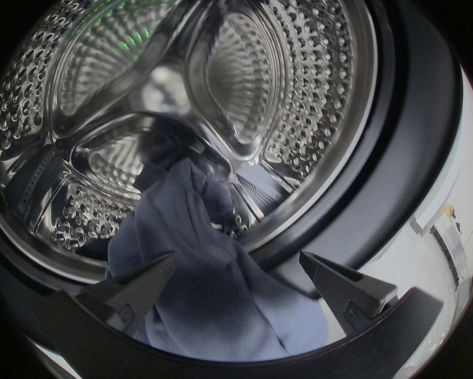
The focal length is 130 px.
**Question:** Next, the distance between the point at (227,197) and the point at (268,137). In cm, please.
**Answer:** Approx. 18.4 cm

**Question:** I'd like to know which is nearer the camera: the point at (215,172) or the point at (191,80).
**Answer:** The point at (191,80)

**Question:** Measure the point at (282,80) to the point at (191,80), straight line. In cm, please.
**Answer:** Approx. 19.9 cm

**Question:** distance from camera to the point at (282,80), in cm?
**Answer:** Approx. 22.3 cm

